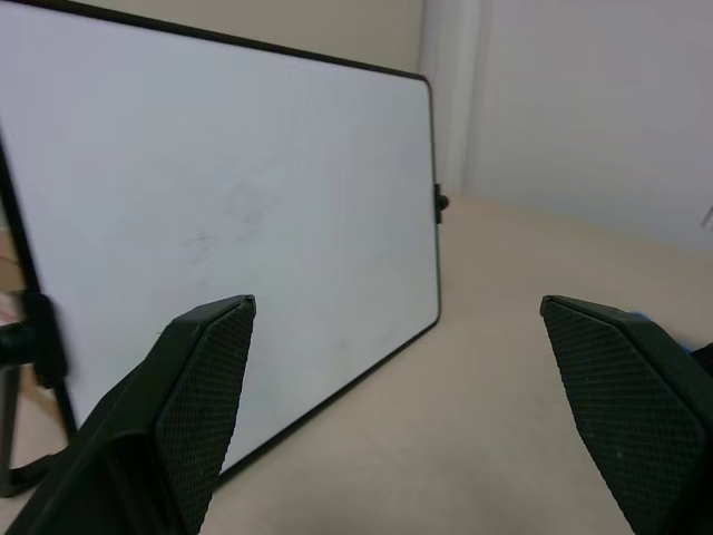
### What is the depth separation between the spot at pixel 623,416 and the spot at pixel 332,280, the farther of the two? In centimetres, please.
19.5 centimeters

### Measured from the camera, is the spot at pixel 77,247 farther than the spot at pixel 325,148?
No

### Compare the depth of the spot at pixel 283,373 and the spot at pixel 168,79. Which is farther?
The spot at pixel 283,373

